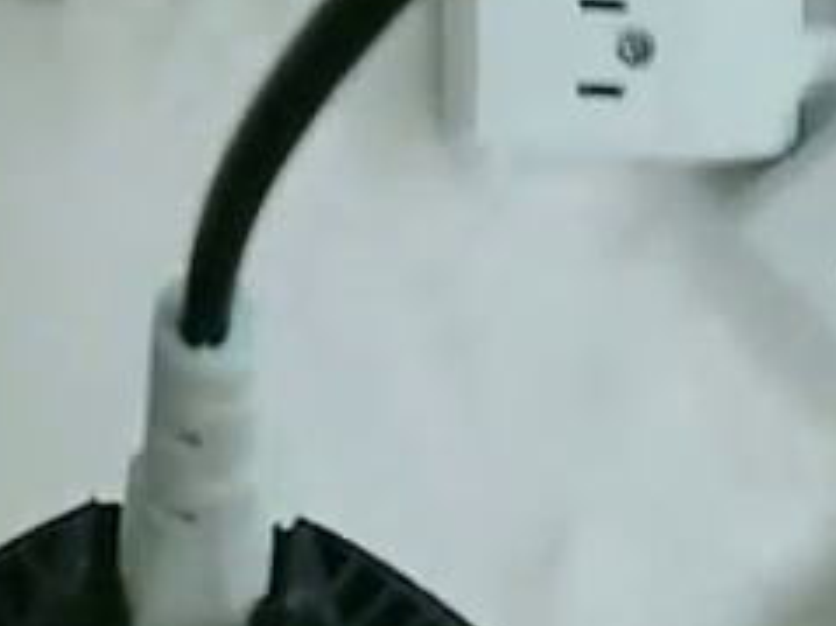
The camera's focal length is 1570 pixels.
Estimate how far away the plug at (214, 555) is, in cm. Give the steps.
Real size: about 1.2 cm
Edge pixels: (122, 552), (272, 558)
Size in the image = sqrt((272 - 122)^2 + (558 - 552)^2) = 150 px
Depth = focal length * real size / size in the image = 1570 * 1.2 / 150 = 12.6 cm
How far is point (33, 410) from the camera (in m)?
0.238
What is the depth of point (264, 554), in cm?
12.7
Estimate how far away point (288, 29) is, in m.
0.238
